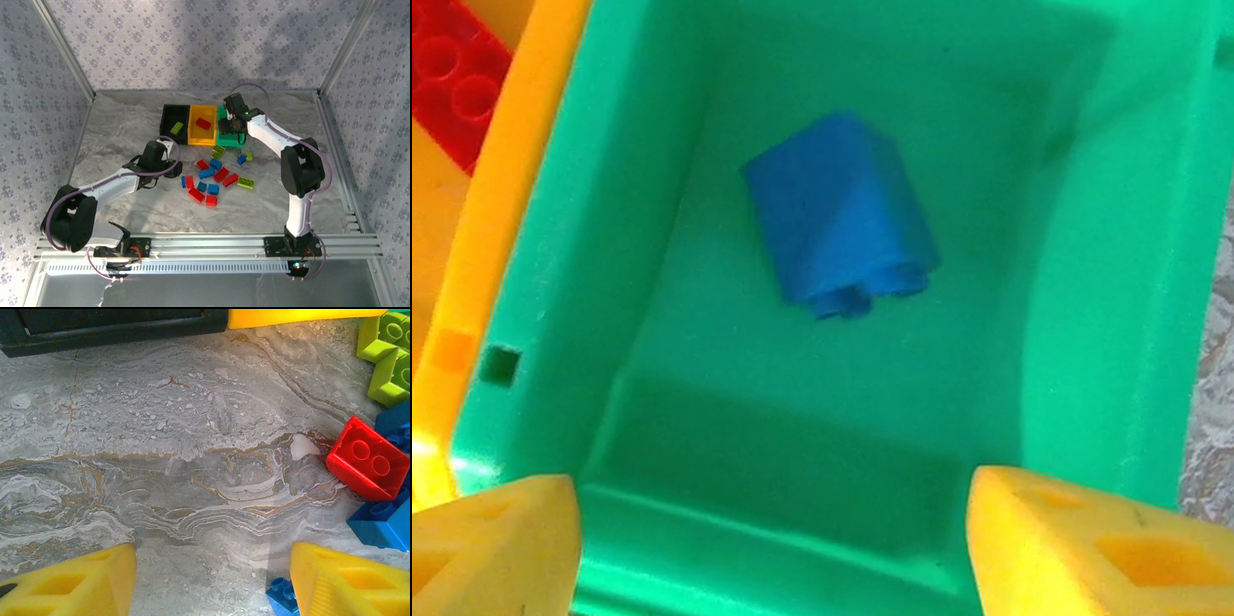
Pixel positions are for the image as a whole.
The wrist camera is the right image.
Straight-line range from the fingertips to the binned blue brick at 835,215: 89 millimeters.
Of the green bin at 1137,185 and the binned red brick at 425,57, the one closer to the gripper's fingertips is the green bin.
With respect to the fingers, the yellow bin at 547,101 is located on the left.
